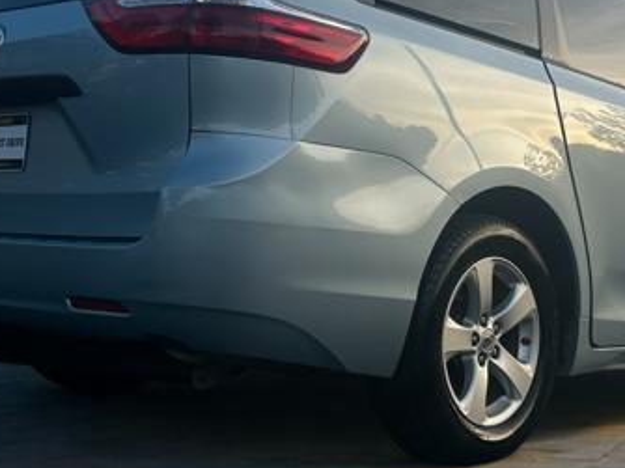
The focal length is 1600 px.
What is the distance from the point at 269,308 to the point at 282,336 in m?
0.11

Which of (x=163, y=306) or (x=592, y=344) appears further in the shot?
(x=592, y=344)

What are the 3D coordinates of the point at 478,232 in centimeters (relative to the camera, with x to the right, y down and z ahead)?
(53, -1, 510)

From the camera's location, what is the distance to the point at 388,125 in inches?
188

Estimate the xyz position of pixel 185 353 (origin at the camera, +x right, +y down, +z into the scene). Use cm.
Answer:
(-37, 34, 466)

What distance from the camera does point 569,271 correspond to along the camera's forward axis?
5540 millimetres

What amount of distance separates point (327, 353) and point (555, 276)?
1.18 metres

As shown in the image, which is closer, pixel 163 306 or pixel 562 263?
pixel 163 306

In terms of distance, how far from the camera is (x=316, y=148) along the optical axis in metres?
4.61

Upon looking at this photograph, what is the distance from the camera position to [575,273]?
5.53m

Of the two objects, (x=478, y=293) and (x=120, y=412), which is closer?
(x=478, y=293)

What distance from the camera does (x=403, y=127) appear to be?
15.9 ft

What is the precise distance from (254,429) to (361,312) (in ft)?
3.96

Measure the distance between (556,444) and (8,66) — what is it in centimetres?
241

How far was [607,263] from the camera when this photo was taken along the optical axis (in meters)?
5.70

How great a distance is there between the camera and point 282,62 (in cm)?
457

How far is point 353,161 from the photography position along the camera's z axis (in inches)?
185

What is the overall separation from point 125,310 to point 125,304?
21 millimetres

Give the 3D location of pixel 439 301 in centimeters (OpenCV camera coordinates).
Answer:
(40, 21, 498)

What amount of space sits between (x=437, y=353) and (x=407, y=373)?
0.37 feet

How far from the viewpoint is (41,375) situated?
692cm
